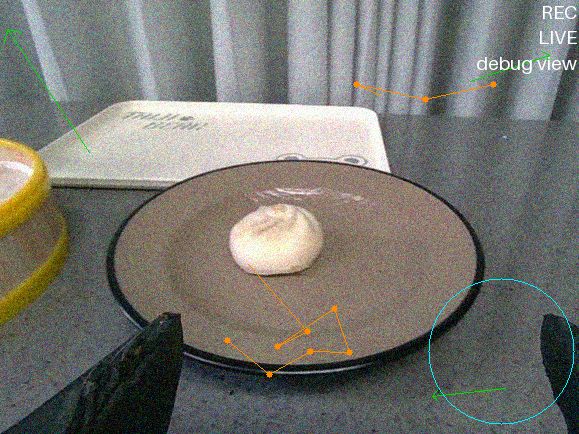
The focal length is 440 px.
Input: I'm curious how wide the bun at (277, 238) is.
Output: 5.9 cm
